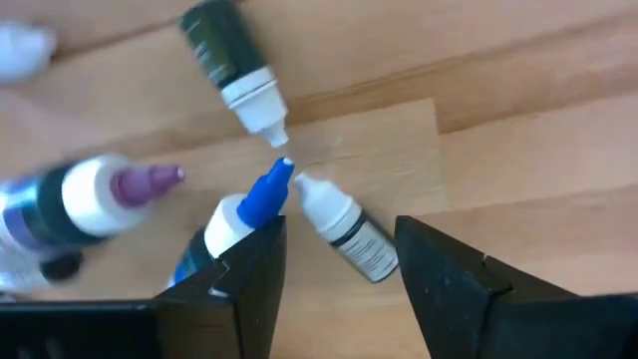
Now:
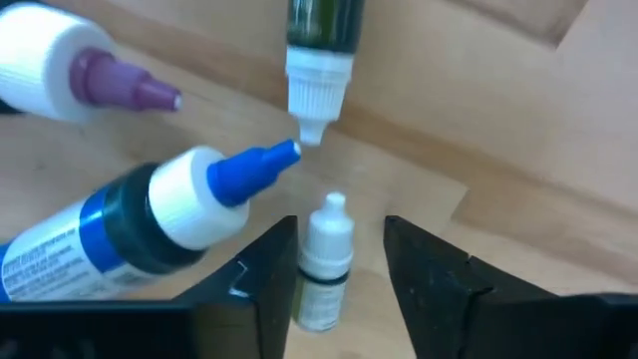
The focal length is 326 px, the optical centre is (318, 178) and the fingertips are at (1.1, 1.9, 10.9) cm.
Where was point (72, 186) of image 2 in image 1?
[162, 270]
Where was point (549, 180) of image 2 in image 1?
[497, 47]
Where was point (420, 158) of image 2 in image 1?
[378, 102]
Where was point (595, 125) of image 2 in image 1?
out of view
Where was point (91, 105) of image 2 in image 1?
[138, 207]
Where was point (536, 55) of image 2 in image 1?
out of view
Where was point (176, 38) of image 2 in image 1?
[168, 132]
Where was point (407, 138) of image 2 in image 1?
[357, 94]
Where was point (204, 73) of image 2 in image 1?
[198, 143]
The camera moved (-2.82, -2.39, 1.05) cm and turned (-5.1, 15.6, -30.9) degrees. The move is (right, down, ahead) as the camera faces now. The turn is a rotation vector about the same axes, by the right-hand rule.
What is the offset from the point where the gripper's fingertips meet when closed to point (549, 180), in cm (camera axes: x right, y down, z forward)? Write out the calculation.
Match in image 1: (497, 47)
Lens distortion: small
Without the rotation = (497, 47) rotated by (5.1, -15.6, 30.9) degrees = (444, 111)
Shift in x = 444 - 549 = -105 px
Pixels from centre = 444 - 318 = 126 px
Depth = (focal length × move right - pixels from centre × move ahead) / shift = (326 × (-2.82) - 126 × 1.05) / (-105) = (-919.32 - 132.3) / (-105) = -1051.62 / (-105) = 10.0 cm
Right of the camera = (x - centre x) × depth / focal length = (549 - 318) × 10.0 / 326 = 7.1 cm
Down from the camera = (y - centre y) × depth / focal length = (180 - 178) × 10.0 / 326 = 0.1 cm
Offset = (right, down, depth) - fingertips = (7.1, 0.1, 10.0) - (1.1, 1.9, 10.9) = (6.0, -1.8, -0.9) cm
Would closing now pinch that exact spot? no
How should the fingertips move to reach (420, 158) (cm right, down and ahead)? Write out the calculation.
Match in image 1: (378, 102)
Lens distortion: small
Without the rotation = (378, 102) rotated by (5.1, -15.6, 30.9) degrees = (331, 93)
Shift in x = 331 - 420 = -89 px
Pixels from centre = 331 - 318 = 13 px
Depth = (focal length × move right - pixels from centre × move ahead) / shift = (326 × (-2.82) - 13 × 1.05) / (-89) = (-919.32 - 13.65) / (-89) = -932.97 / (-89) = 10.5 cm
Right of the camera = (x - centre x) × depth / focal length = (420 - 318) × 10.5 / 326 = 3.3 cm
Down from the camera = (y - centre y) × depth / focal length = (158 - 178) × 10.5 / 326 = -0.6 cm
Offset = (right, down, depth) - fingertips = (3.3, -0.6, 10.5) - (1.1, 1.9, 10.9) = (2.2, -2.5, -0.4) cm
Would closing now pinch that exact spot? no
